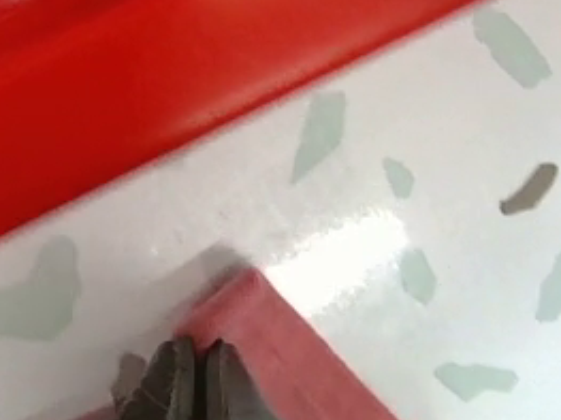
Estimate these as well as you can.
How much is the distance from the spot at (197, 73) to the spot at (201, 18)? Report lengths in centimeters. 0.5
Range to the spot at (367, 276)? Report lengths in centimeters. 16.6
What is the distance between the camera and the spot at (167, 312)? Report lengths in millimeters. 155
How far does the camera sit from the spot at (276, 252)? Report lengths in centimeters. 15.9
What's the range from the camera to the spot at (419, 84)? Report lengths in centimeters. 16.3
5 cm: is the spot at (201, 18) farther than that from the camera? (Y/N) Y
